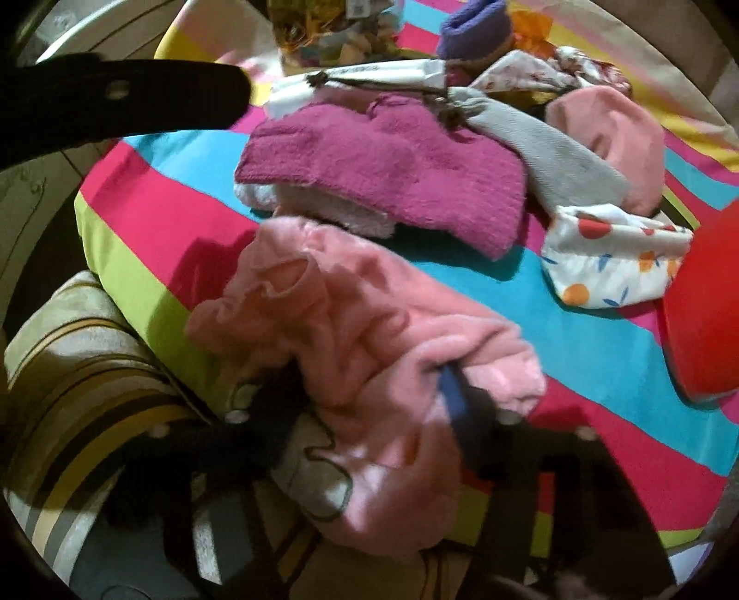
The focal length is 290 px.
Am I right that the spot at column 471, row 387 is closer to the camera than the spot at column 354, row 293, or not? Yes.
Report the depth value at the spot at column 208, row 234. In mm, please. 155 mm.
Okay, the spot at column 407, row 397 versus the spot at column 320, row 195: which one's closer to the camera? The spot at column 407, row 397.
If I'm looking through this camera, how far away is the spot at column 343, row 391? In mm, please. 100 mm.
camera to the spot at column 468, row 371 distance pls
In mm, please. 102 mm.
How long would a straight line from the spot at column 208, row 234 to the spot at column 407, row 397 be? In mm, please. 149 mm.
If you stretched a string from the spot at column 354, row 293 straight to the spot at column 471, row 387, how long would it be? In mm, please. 56 mm.
